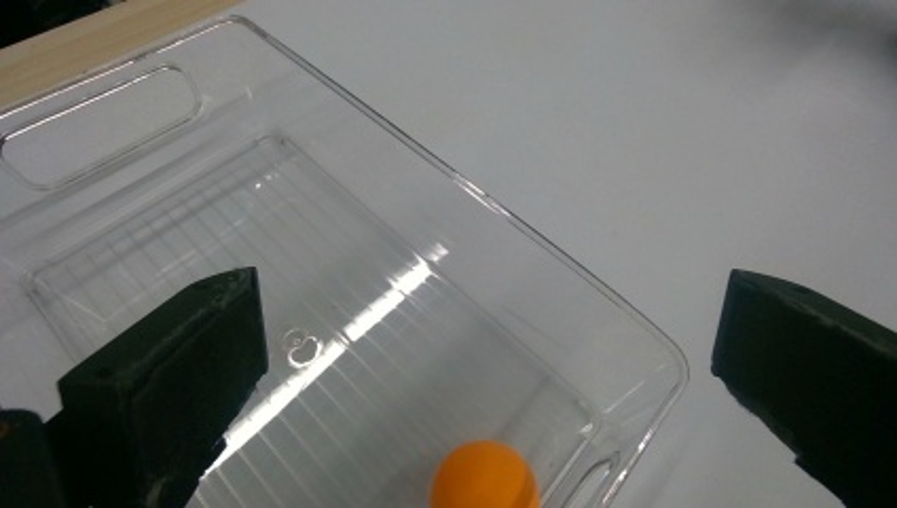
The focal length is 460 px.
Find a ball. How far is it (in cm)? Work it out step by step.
Location: (485, 477)
Edge pixels: (434, 474), (534, 474)
Size in the image = 534 - 434 = 100 px
True size ≈ 3.7 cm
Depth = focal length * true size / size in the image = 460 * 3.7 / 100 = 17.0 cm
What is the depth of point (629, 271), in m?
0.260
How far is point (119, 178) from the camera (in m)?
0.268
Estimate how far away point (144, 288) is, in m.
0.234
